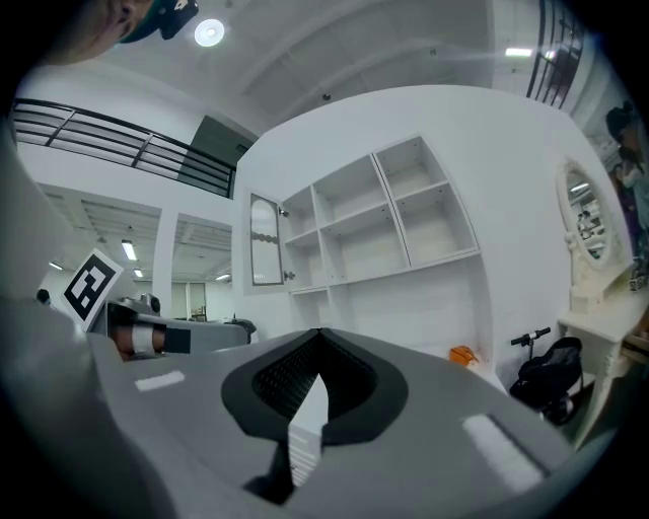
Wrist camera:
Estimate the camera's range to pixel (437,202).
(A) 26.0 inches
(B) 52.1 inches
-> A
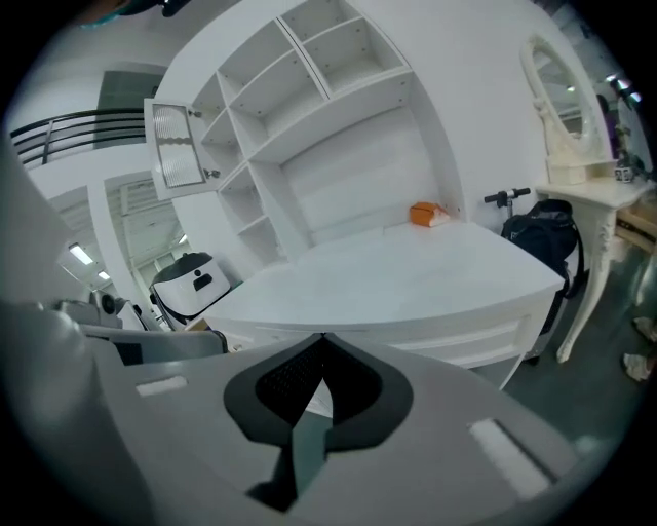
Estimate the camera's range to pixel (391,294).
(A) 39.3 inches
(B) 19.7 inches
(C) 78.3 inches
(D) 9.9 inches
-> D
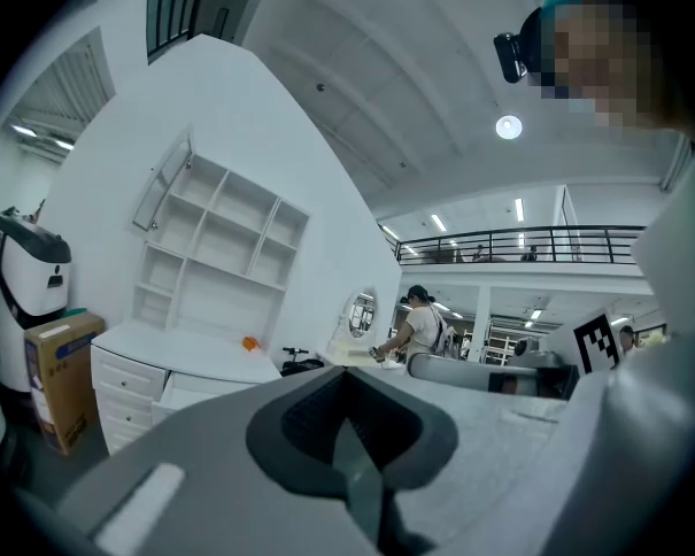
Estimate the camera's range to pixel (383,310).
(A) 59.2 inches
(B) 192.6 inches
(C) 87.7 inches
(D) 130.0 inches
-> C
